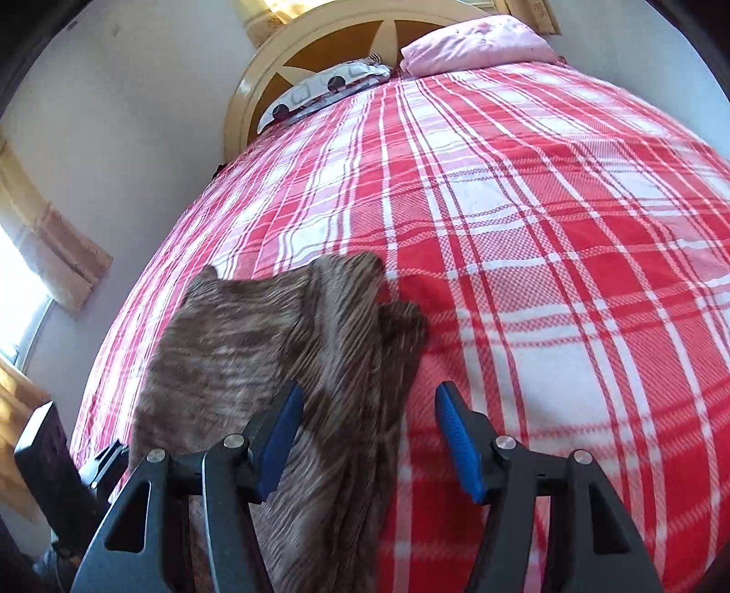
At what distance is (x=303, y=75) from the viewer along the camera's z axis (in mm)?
1051

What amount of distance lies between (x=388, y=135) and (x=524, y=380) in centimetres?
41.5

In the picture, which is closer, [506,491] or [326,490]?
[506,491]

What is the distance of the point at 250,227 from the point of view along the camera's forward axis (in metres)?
0.378

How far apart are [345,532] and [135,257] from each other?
1.883 metres

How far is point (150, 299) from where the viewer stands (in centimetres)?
45.3

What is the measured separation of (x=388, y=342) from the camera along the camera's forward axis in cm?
13.9

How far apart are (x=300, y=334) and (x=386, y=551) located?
0.119 meters

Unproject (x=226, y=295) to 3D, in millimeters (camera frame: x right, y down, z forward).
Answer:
(-108, -14, 192)

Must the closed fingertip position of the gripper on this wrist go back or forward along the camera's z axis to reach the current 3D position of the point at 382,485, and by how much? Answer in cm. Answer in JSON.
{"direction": "back", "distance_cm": 2.3}

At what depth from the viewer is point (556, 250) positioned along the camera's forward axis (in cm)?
15.0

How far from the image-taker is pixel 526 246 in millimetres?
163

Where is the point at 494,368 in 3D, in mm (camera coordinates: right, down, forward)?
(61, 27, 126)

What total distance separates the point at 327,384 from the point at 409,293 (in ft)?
0.273

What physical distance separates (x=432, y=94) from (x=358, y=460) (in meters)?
0.691

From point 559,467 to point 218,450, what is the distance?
0.334ft

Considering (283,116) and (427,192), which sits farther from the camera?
(283,116)

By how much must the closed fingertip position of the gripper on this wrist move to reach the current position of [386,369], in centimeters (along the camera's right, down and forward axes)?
(0.7, -1.0, 0.2)

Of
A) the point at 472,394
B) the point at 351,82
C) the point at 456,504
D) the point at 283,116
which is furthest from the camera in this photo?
the point at 283,116

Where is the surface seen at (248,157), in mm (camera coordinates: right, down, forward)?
(-486, -631, 930)

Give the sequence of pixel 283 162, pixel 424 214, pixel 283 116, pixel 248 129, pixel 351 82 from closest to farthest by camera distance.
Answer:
pixel 424 214, pixel 283 162, pixel 351 82, pixel 283 116, pixel 248 129

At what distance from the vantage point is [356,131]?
0.467 meters

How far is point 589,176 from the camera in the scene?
172 mm

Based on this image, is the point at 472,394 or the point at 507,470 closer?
the point at 507,470

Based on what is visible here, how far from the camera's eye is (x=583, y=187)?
0.169m

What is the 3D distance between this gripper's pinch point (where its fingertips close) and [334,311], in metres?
0.045

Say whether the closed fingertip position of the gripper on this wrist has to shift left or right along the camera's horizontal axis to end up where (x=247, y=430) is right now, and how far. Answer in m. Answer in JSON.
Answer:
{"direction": "left", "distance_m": 0.041}
